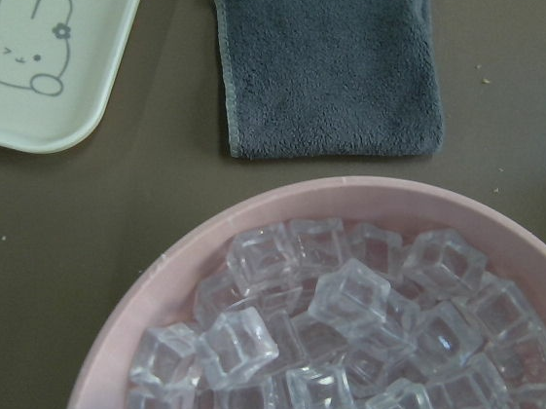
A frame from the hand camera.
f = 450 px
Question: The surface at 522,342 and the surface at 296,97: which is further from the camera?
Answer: the surface at 296,97

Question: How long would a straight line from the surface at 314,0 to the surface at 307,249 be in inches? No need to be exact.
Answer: ~6 inches

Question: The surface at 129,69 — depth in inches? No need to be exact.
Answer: ~10 inches

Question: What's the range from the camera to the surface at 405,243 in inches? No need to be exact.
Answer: ~8 inches

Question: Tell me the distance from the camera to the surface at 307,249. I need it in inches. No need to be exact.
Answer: ~7 inches

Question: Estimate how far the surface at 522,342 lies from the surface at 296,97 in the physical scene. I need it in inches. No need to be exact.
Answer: ~6 inches

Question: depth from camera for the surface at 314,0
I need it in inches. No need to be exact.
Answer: ~11 inches

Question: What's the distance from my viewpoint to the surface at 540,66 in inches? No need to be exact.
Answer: ~11 inches

